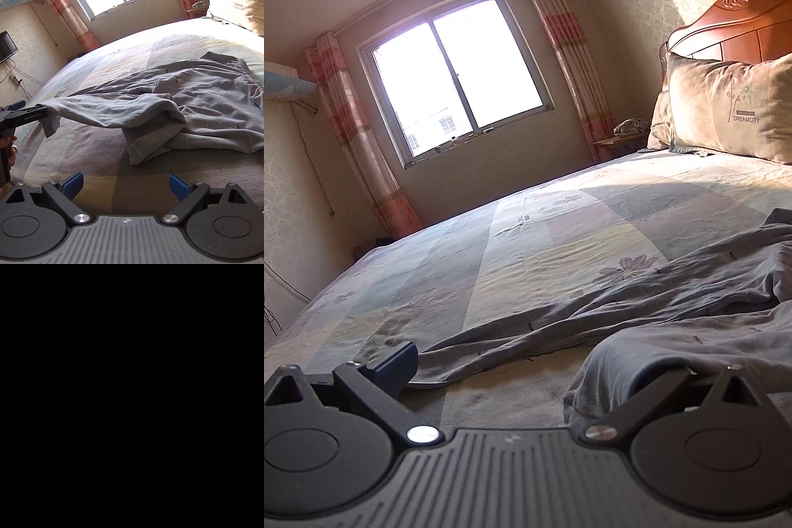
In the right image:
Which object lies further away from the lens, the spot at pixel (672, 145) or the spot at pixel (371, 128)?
The spot at pixel (371, 128)

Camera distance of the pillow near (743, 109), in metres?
0.67 metres

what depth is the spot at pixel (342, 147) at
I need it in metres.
2.20 metres

